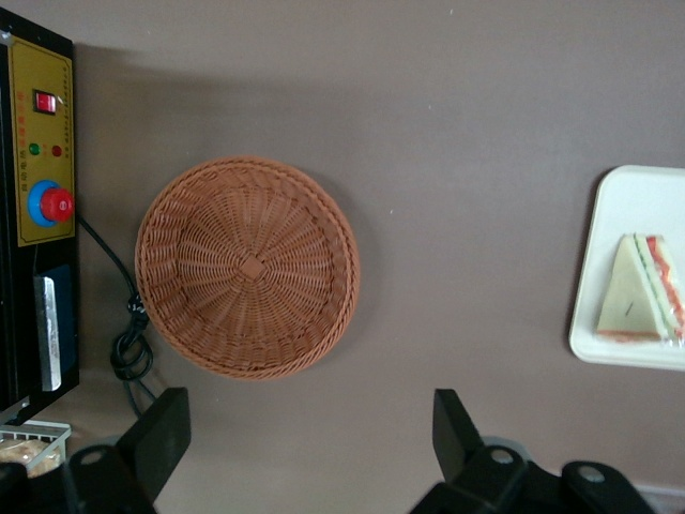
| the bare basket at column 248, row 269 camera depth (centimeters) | 56.8 |
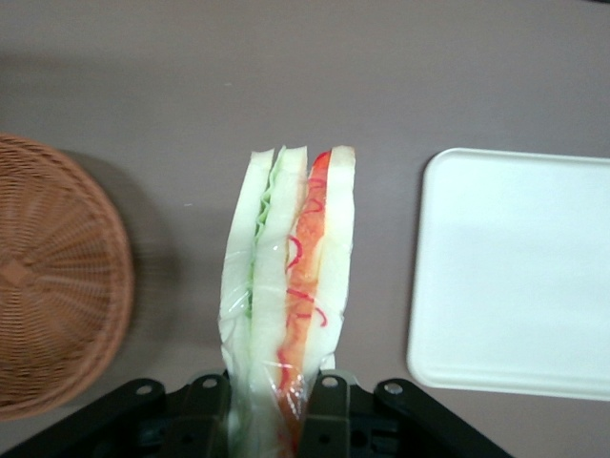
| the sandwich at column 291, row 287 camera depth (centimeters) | 13.5 |
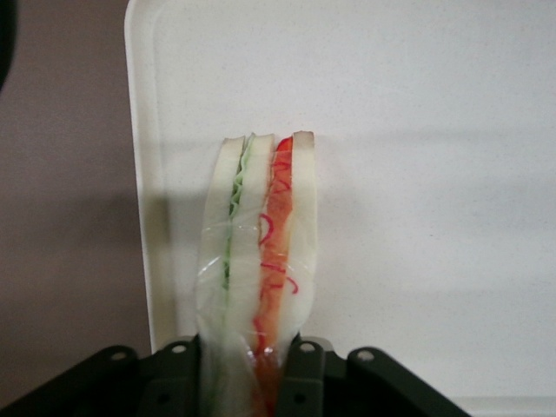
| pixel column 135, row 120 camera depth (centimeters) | 18.6 |
